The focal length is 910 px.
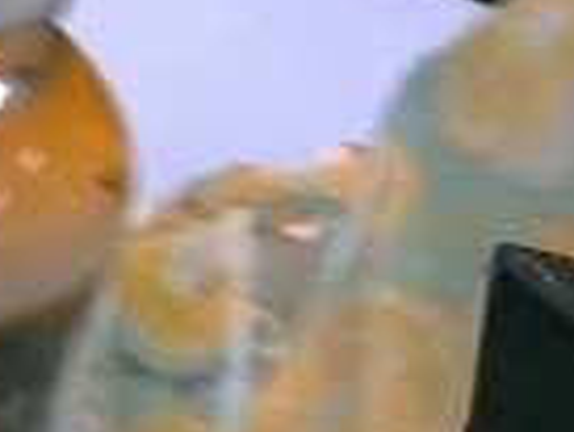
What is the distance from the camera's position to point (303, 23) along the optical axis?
46.9 centimetres

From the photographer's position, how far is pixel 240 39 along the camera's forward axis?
17.30 inches

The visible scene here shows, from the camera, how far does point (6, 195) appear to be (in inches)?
4.52

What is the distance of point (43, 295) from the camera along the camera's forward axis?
0.13m

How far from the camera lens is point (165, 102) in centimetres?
38.0

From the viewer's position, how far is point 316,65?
1.445 feet

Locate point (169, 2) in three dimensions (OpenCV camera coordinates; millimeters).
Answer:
(-59, -105, 449)

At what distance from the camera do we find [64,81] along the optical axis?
12.6 centimetres

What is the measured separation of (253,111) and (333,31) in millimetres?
96

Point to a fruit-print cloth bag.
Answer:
[379,413]

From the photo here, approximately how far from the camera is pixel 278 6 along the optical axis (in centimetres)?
47.5

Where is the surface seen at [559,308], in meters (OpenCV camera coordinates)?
(0.024, 0.009, 0.090)
